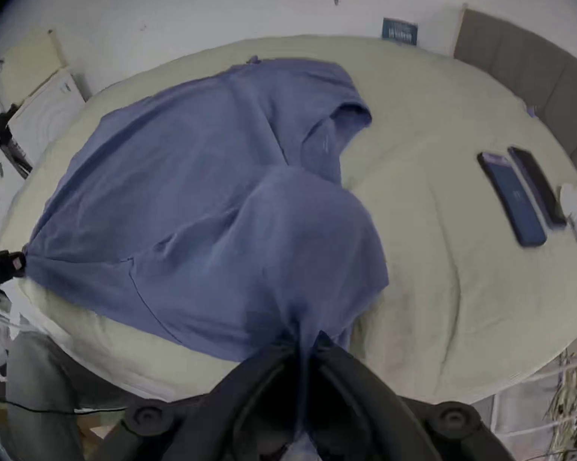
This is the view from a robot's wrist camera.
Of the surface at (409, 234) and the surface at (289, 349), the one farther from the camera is the surface at (409, 234).
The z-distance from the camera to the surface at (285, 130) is 9.1 inches.
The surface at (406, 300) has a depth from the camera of 5.8 inches.
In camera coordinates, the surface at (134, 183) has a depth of 8.9 inches.
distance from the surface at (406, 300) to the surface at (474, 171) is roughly 8.0 inches
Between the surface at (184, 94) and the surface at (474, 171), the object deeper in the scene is the surface at (184, 94).
